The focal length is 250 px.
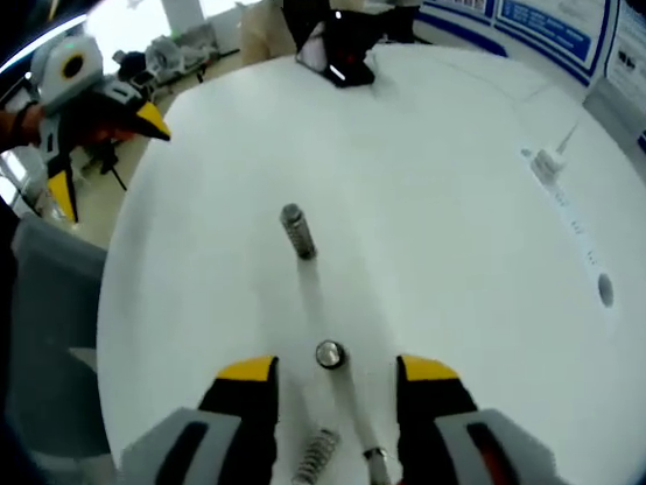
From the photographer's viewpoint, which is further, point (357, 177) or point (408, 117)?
point (408, 117)

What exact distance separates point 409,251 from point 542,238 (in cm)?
15.2

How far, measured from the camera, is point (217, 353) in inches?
6.54

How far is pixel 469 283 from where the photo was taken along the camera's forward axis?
0.167 m

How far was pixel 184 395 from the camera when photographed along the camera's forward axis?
5.87 inches

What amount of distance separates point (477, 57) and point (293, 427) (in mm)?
831

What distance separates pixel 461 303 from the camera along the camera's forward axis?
0.161m

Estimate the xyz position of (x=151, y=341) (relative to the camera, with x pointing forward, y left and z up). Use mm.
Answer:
(175, 163, -91)

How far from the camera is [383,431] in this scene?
0.125 m

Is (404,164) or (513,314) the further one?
(404,164)

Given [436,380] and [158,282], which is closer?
[436,380]

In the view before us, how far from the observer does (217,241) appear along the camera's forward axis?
21.7cm

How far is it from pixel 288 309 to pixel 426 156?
20.8 cm

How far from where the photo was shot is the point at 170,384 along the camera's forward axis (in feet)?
0.506

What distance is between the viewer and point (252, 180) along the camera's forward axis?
0.251m

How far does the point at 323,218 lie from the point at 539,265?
211 mm

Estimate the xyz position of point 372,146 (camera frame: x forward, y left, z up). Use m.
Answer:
(0.254, -0.054, 0.108)
